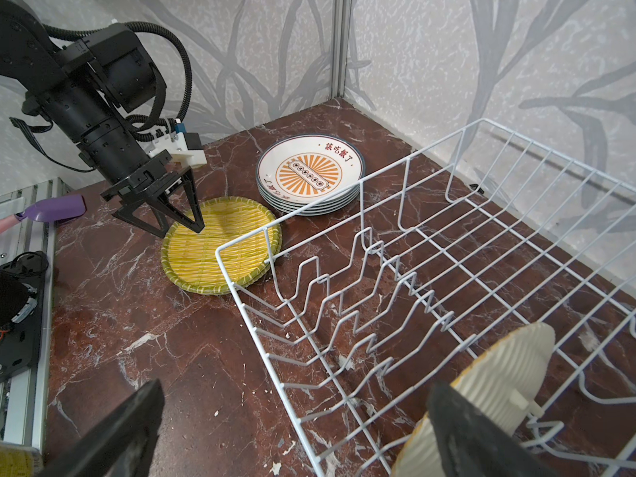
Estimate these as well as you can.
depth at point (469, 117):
52cm
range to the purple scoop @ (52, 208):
45cm
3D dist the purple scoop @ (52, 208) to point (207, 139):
36cm
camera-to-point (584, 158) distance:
42cm
